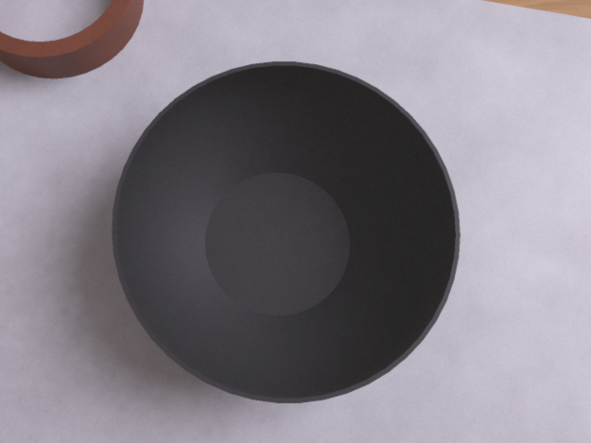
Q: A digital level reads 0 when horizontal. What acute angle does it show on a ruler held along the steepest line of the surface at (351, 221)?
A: 35 deg
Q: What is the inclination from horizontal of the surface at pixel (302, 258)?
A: 0 deg
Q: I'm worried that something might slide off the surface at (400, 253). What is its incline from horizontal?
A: 49 deg
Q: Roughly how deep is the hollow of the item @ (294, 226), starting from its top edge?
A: 5.0 centimeters
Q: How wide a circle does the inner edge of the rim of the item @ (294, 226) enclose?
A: 13.8 centimeters
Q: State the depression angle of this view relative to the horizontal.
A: 77 deg
